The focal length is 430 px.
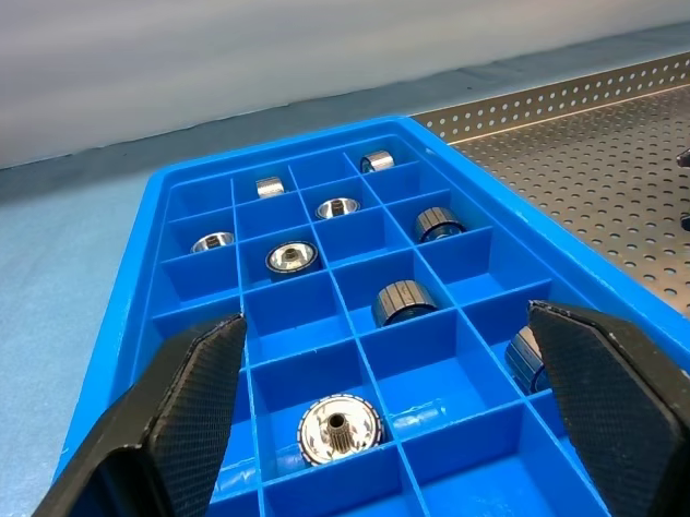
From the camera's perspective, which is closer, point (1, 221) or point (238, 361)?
point (238, 361)

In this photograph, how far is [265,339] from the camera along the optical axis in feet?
0.805

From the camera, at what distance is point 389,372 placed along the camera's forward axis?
0.694ft

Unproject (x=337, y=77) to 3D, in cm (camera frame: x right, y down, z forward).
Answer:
(-1.0, -26.3, 62.4)

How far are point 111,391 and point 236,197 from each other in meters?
0.207

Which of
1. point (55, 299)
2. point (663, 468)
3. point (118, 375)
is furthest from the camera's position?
point (55, 299)

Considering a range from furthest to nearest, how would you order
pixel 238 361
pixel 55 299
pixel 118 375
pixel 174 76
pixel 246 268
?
1. pixel 174 76
2. pixel 55 299
3. pixel 246 268
4. pixel 118 375
5. pixel 238 361

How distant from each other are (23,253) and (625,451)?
455 mm

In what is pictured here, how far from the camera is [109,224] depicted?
0.402 m

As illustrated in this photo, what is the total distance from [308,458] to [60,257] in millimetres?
314

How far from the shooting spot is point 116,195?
453 mm

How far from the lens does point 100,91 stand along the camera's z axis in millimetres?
549

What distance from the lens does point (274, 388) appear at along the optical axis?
0.197m

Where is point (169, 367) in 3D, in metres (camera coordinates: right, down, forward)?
(-0.030, 0.019, 0.073)

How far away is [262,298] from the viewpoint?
0.236m

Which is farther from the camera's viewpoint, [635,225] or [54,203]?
[54,203]

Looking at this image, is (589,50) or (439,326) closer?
(439,326)

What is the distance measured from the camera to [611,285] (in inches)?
6.90

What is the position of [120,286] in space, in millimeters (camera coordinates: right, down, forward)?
(-117, 15, 223)

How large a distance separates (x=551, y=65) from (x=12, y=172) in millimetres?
762

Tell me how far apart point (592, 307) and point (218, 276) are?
0.211 meters

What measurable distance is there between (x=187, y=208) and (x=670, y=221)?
1.212 ft

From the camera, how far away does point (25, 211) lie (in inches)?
17.67
